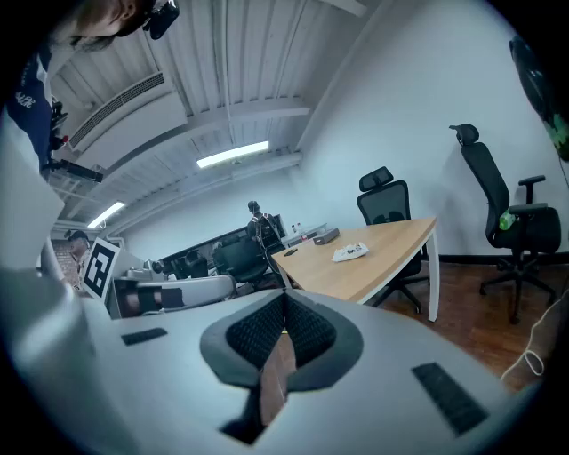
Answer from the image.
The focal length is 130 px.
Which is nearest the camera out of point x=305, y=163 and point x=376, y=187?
point x=376, y=187
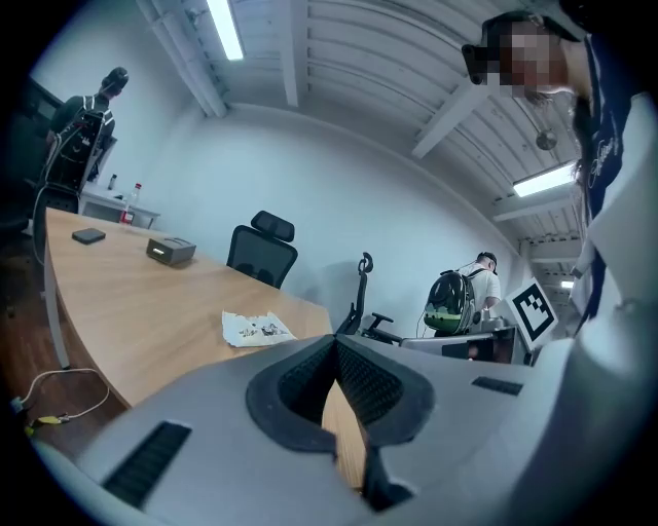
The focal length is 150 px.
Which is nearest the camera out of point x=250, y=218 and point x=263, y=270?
point x=263, y=270
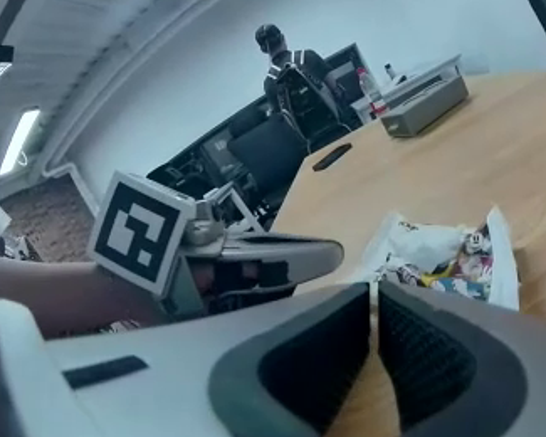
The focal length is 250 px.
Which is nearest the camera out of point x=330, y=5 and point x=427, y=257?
point x=427, y=257
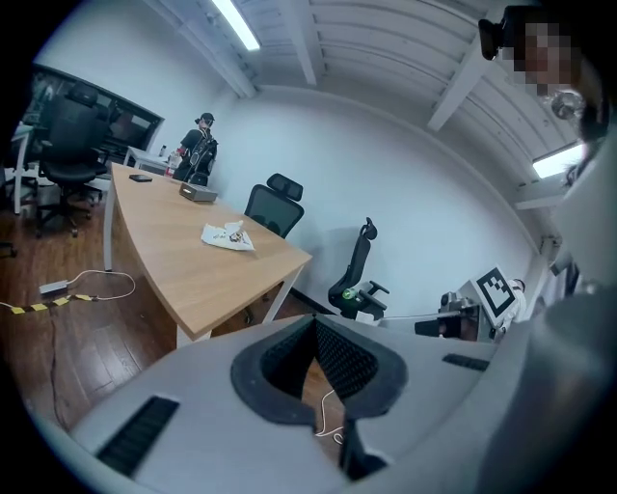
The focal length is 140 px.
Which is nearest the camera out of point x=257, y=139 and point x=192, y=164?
point x=192, y=164
